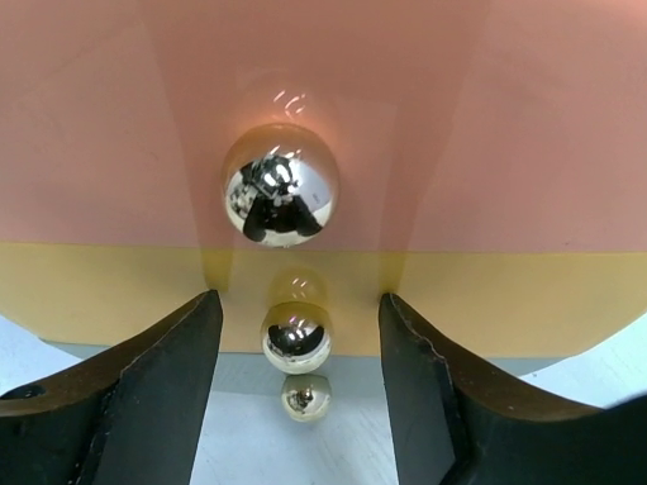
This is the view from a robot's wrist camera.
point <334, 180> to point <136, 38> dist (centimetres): 4.4
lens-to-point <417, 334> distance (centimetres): 10.8
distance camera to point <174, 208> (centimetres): 11.5
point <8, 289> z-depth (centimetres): 15.0
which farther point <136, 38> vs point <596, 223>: point <596, 223>
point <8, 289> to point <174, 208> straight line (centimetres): 7.5
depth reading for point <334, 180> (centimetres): 10.0
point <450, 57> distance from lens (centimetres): 8.5
